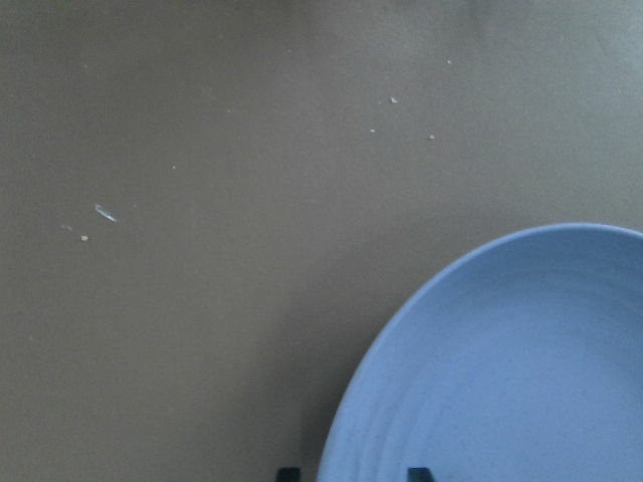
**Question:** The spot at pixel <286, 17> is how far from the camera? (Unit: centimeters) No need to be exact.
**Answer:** 20

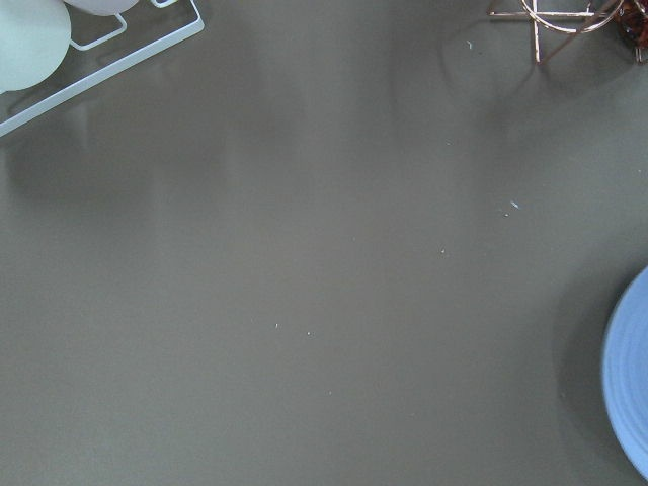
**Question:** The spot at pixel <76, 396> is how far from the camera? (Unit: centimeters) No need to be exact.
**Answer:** 38

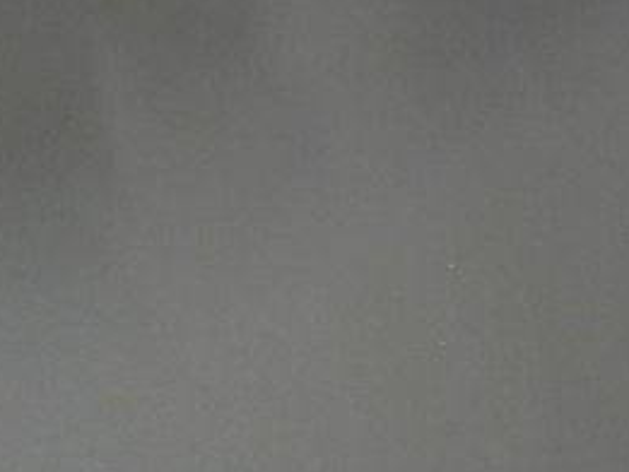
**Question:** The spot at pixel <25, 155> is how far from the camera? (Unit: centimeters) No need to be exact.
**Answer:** 38

